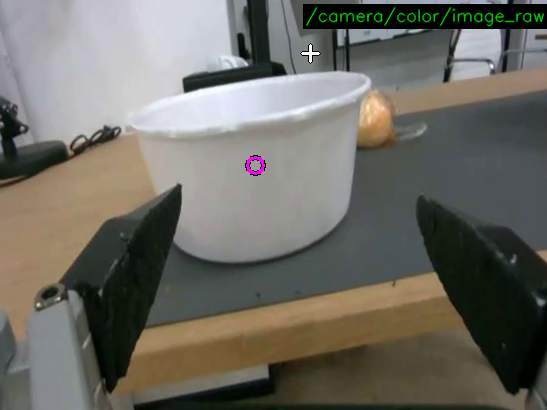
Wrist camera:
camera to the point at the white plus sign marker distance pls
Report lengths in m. Close to 2.99 m.
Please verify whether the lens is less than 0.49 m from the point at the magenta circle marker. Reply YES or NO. YES.
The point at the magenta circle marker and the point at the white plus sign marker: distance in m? Looks like 3.00 m.
